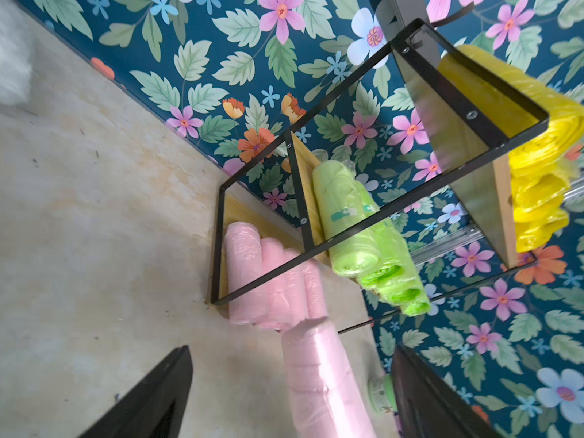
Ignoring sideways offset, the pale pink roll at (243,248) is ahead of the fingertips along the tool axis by 24 cm.
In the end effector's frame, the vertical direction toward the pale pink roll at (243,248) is down.
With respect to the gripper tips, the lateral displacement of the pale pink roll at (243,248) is 8 cm to the left.
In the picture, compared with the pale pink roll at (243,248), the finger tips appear lower.
